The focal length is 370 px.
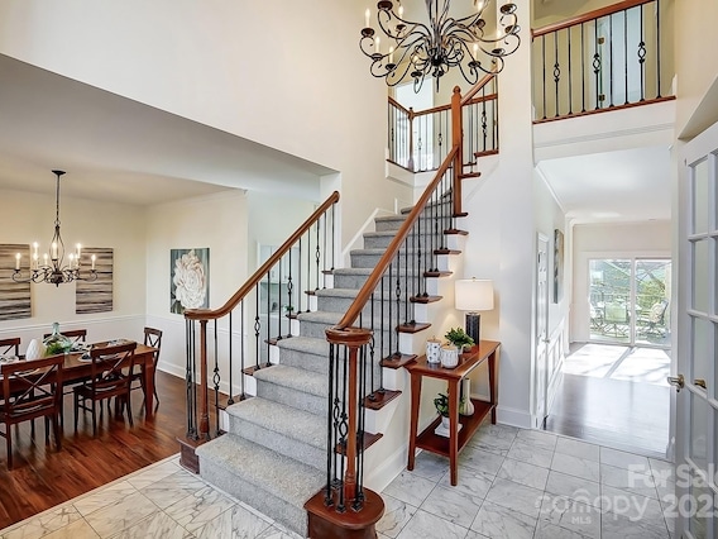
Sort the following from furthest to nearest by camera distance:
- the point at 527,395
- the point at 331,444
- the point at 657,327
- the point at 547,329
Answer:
the point at 657,327 > the point at 547,329 > the point at 527,395 > the point at 331,444

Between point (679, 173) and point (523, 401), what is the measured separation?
7.76ft

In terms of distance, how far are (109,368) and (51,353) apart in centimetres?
66

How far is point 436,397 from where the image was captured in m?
3.26

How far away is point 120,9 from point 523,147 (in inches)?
134

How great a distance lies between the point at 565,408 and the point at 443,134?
4.41 metres

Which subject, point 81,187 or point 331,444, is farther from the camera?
point 81,187

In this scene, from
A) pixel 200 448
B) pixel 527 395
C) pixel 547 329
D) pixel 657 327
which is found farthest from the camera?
pixel 657 327

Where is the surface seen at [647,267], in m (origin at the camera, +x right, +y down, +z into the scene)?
(6.18, -0.04, 7.92)

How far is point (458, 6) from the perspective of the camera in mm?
5295

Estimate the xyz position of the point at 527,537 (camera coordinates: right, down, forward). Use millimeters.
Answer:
(956, 1517, 2090)

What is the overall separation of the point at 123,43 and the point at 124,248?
5.02 m

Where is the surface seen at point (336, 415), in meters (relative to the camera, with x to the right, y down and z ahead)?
(-0.13, 0.84, 2.11)

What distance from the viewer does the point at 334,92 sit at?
3.76 m

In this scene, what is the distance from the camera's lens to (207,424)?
2.84m

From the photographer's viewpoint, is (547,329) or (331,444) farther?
(547,329)

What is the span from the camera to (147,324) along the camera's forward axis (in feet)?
21.4

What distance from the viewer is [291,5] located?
3.20m

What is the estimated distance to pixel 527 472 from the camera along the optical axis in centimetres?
277

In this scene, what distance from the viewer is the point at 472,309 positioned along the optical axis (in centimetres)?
333

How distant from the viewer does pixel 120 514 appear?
2.27 metres

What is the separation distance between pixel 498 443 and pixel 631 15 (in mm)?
5504

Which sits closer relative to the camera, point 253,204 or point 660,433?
point 660,433
